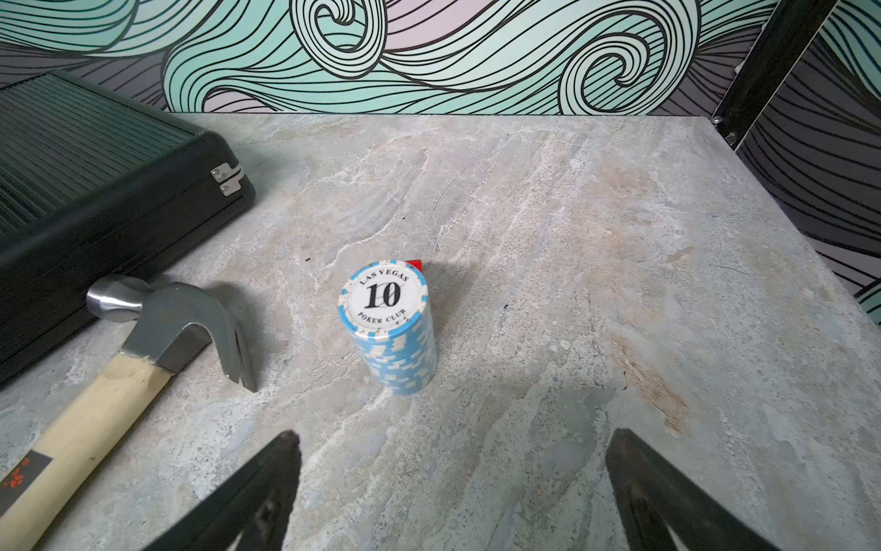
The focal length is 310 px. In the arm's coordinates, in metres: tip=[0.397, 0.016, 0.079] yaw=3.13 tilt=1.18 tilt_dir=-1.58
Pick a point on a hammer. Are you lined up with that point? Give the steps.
Hammer: pixel (181, 318)
Spot straight below the gripper: (450, 493)
Offset right in the image ≈ -0.169 m
Offset up in the image ≈ 0.082 m
Image right, in the arm's axes = (cos(yaw), sin(yaw)) = (cos(3.13), sin(3.13)) = (-1.000, 0.012)
Image up, in the arm's axes = (-sin(yaw), cos(yaw)) = (-0.012, -1.000)
Move = offset right · image right + offset up · image up = -0.169 · (-1.000, 0.012) + 0.082 · (-0.012, -1.000) = (0.168, -0.084) m
Goal = tip + move = (0.397, 0.016) + (0.168, -0.084) = (0.565, -0.068) m
Length of the move = √(0.168² + (-0.084)²) = 0.188 m
Lined up (within 0.02 m)? 0.188 ≥ 0.02, so no
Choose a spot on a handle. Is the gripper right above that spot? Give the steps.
Handle: pixel (105, 410)
Spot straight below the gripper: (450, 493)
Offset right in the image ≈ -0.185 m
Offset up in the image ≈ 0.032 m
Image right, in the arm's axes = (cos(yaw), sin(yaw)) = (cos(3.13), sin(3.13)) = (-1.000, 0.012)
Image up, in the arm's axes = (-sin(yaw), cos(yaw)) = (-0.012, -1.000)
Move = offset right · image right + offset up · image up = -0.185 · (-1.000, 0.012) + 0.032 · (-0.012, -1.000) = (0.185, -0.034) m
Goal = tip + move = (0.397, 0.016) + (0.185, -0.034) = (0.582, -0.018) m
Length of the move = √(0.185² + (-0.034)²) = 0.188 m
Lined up (within 0.02 m)? 0.188 ≥ 0.02, so no
